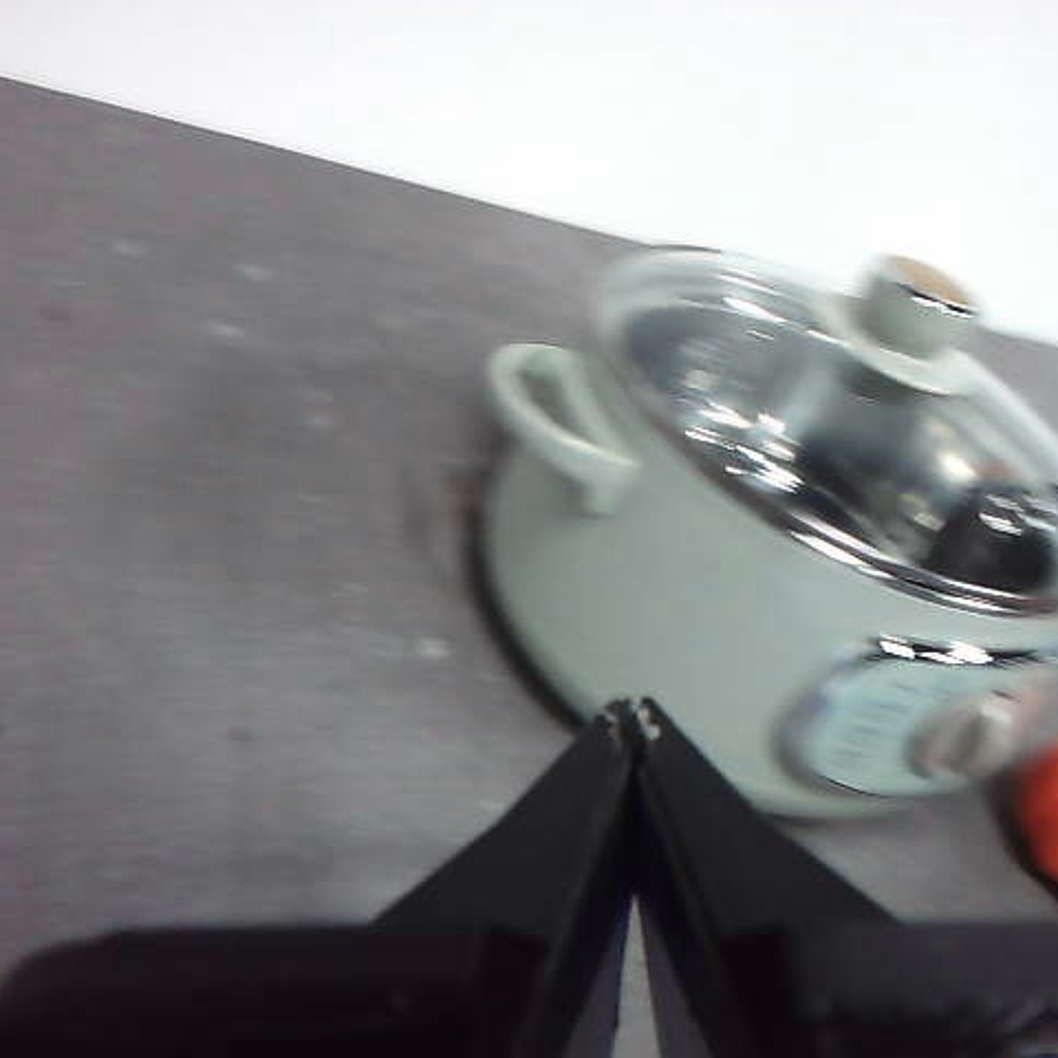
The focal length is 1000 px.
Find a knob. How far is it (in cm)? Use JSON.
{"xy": [970, 739], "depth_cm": 34.3}
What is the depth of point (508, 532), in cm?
40.6
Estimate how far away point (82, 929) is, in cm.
27.3
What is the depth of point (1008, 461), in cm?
47.0
